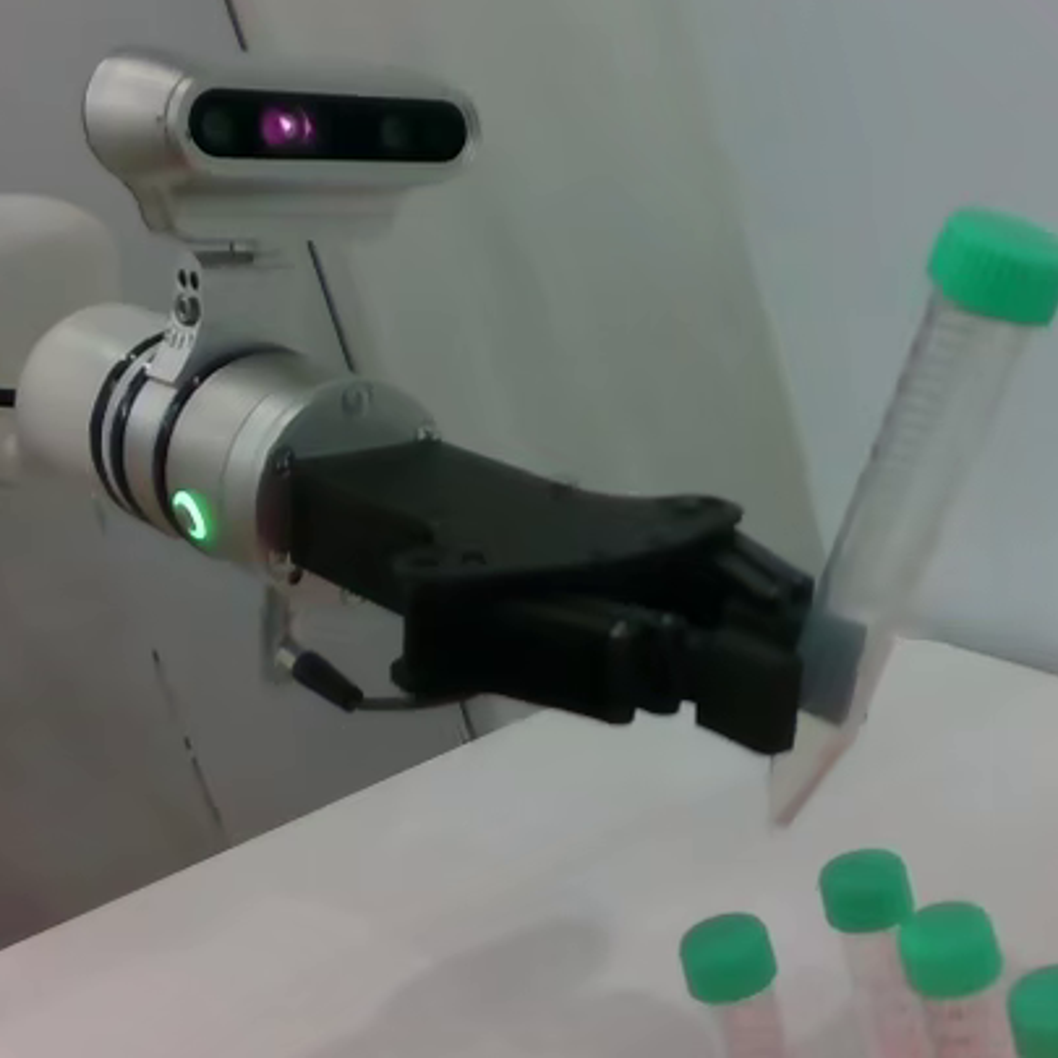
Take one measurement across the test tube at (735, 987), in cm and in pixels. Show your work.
Actual span ≈ 2.0 cm
Endpoints: (691, 991), (771, 984)
Apparent span = sqrt((771 - 691)^2 + (991 - 984)^2) = 80 px
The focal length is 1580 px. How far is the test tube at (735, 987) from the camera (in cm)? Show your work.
Depth = focal length * actual span / apparent span = 1580 * 2.0 / 80 = 39.5 cm
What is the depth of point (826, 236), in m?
0.79
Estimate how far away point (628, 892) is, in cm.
65.8
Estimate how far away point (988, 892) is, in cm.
58.7
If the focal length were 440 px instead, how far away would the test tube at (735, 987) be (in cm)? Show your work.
Depth = focal length * actual span / apparent span = 440 * 2.0 / 80 = 11.0 cm
